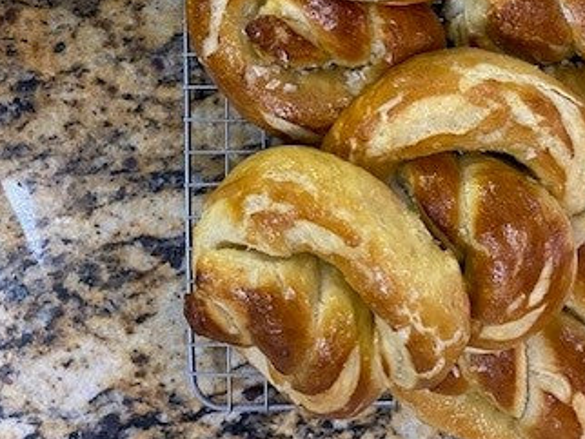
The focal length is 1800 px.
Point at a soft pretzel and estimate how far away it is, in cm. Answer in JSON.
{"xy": [487, 173], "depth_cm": 82.6}
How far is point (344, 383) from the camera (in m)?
0.826
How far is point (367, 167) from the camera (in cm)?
82.8
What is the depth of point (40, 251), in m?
0.910
